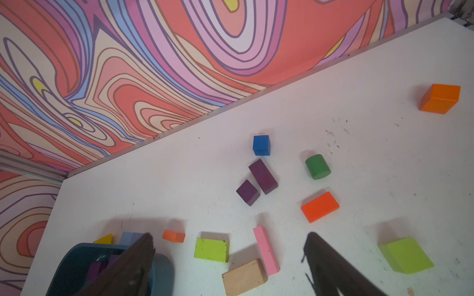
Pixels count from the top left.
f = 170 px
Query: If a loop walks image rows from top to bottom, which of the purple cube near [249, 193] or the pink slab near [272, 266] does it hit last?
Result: the pink slab
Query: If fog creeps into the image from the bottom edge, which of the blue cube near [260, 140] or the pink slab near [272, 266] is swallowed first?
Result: the pink slab
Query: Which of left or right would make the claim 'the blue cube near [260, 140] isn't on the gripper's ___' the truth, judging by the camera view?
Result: left
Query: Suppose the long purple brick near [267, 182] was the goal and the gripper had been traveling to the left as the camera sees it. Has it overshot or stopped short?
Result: overshot
